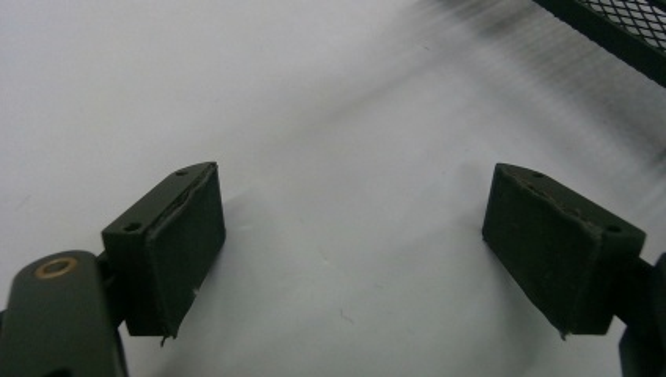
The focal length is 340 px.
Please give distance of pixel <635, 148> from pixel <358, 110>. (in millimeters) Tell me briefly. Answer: The estimated distance from pixel <358, 110> to pixel <635, 148> is 127 mm.
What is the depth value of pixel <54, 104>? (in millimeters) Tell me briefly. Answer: Seen from the camera, pixel <54, 104> lies at a depth of 157 mm.
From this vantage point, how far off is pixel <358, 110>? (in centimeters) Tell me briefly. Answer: The distance from the camera to pixel <358, 110> is 15.9 cm.
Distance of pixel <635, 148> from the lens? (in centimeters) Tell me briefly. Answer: In this image, the depth of pixel <635, 148> is roughly 15.4 cm.
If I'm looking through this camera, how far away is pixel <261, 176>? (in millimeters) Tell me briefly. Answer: In this image, the depth of pixel <261, 176> is roughly 145 mm.
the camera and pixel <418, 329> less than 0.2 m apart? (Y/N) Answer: Y
